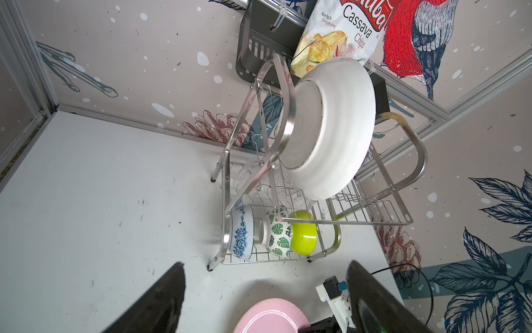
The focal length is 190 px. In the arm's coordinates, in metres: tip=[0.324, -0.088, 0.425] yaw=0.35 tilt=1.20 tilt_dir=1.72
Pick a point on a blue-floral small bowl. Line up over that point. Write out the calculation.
Blue-floral small bowl: at (242, 228)
Going straight down, the gripper lands at: (170, 314)
Gap right in the picture ≈ 0.087 m
Gap up in the picture ≈ 0.128 m
Picture right, in the arm's axes = (cos(yaw), sin(yaw)) = (cos(0.35), sin(0.35)) = (0.939, 0.343)
Picture up, in the arm's axes = (-sin(yaw), cos(yaw)) = (-0.343, 0.939)
Move = gap right * picture right + gap up * picture up = 0.087 * (0.939, 0.343) + 0.128 * (-0.343, 0.939) = (0.038, 0.150) m
New position = tip + move = (0.324, -0.088) + (0.038, 0.150) = (0.362, 0.062) m
Distance to move = sqrt(0.038^2 + 0.150^2) = 0.155 m
Already lined up (within 0.02 m)? 0.155 >= 0.02, so no
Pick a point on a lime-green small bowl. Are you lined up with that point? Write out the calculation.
Lime-green small bowl: at (303, 230)
Going straight down, the gripper lands at: (170, 314)
Gap right in the picture ≈ 0.252 m
Gap up in the picture ≈ 0.151 m
Picture right, in the arm's axes = (cos(yaw), sin(yaw)) = (cos(0.35), sin(0.35)) = (0.939, 0.343)
Picture up, in the arm's axes = (-sin(yaw), cos(yaw)) = (-0.343, 0.939)
Move = gap right * picture right + gap up * picture up = 0.252 * (0.939, 0.343) + 0.151 * (-0.343, 0.939) = (0.185, 0.228) m
New position = tip + move = (0.324, -0.088) + (0.185, 0.228) = (0.509, 0.140) m
Distance to move = sqrt(0.185^2 + 0.228^2) = 0.294 m
Lined up (within 0.02 m)? 0.294 >= 0.02, so no
